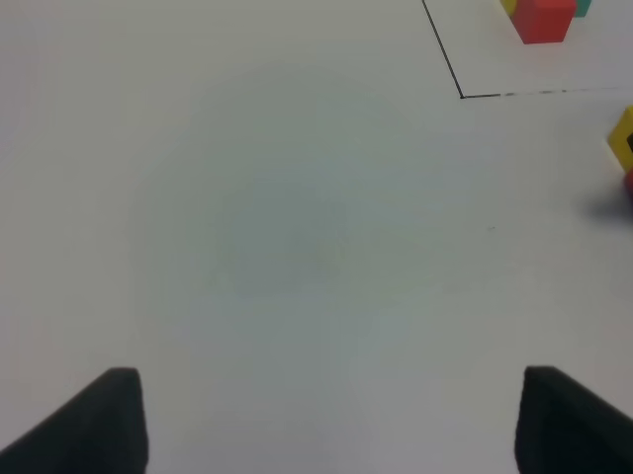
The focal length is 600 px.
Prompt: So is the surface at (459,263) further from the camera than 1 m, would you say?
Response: No

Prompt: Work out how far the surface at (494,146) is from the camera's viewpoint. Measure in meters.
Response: 0.499 m

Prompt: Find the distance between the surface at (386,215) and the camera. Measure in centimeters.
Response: 45.1 cm

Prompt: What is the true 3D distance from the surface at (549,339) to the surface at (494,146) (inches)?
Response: 6.9 in

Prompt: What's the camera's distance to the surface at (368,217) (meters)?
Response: 0.449 m

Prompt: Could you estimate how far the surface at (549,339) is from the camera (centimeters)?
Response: 39.2 cm

